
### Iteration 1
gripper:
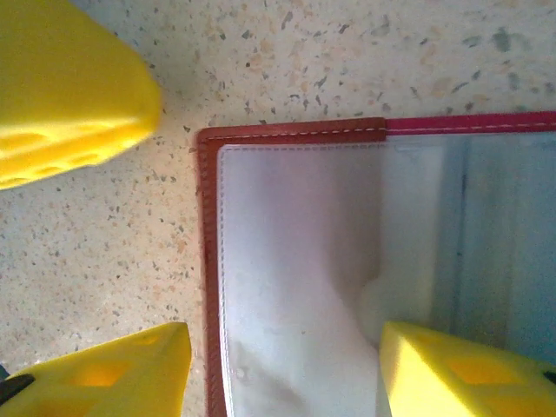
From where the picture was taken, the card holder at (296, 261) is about 0.11m away.
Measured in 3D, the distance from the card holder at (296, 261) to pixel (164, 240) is 0.06m.

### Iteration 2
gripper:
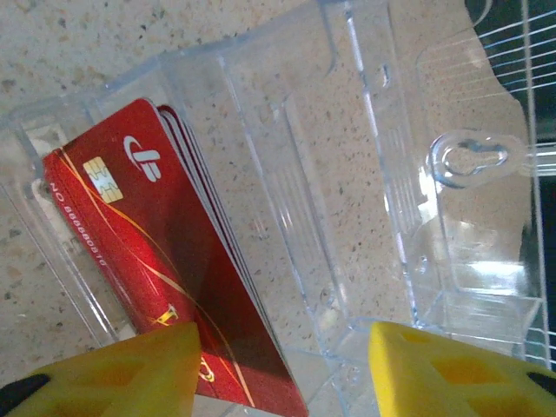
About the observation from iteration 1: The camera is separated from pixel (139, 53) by 0.12m.
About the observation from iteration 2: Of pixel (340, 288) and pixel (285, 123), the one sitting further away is pixel (340, 288).
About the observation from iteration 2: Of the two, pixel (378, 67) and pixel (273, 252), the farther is pixel (378, 67).
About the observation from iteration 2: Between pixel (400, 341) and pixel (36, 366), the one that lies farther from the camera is pixel (36, 366).
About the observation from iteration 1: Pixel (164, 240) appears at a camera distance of 0.14m.
